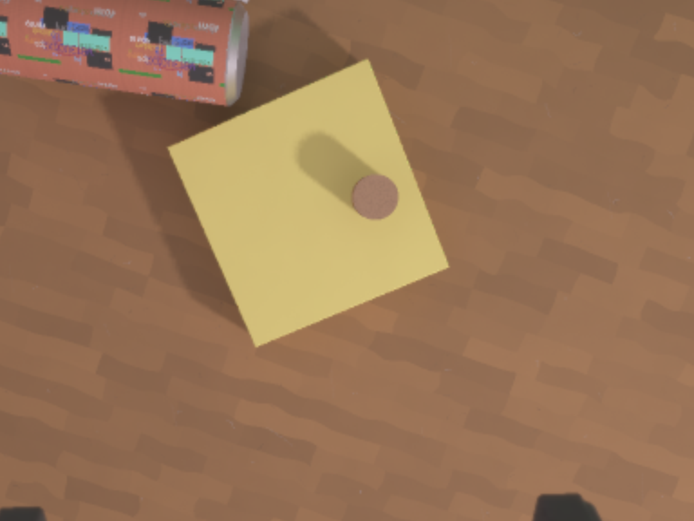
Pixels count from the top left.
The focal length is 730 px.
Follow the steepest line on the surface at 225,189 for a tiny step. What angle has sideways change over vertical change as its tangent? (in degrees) 90
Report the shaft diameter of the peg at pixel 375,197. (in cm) 2.4
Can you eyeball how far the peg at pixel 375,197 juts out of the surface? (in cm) 1.9
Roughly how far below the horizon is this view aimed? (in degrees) 84
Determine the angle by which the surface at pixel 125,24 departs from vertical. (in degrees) 83
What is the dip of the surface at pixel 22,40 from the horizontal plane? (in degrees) 26
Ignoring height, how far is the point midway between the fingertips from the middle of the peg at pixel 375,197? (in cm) 6.2
